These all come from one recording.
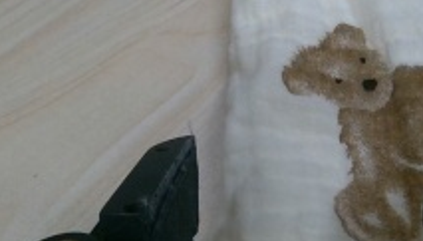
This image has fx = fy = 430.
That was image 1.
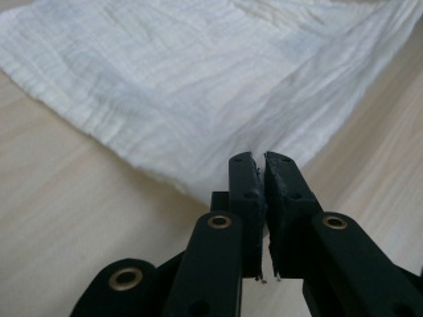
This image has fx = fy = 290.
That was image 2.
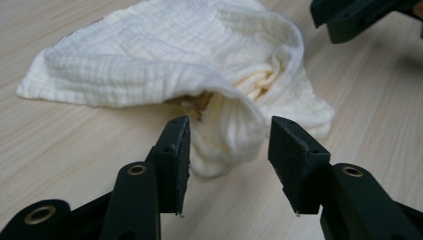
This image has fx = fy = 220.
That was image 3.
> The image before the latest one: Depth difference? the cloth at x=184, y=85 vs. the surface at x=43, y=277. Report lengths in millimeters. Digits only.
70
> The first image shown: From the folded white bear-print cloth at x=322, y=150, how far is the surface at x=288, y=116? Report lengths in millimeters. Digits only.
16
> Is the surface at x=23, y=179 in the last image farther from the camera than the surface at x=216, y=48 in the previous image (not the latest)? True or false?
false
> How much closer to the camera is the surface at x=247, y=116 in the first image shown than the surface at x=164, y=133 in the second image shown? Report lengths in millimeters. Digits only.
59
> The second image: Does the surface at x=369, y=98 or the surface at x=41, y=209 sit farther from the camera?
surface at x=369, y=98
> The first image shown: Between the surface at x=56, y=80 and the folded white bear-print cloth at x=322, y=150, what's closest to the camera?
folded white bear-print cloth at x=322, y=150
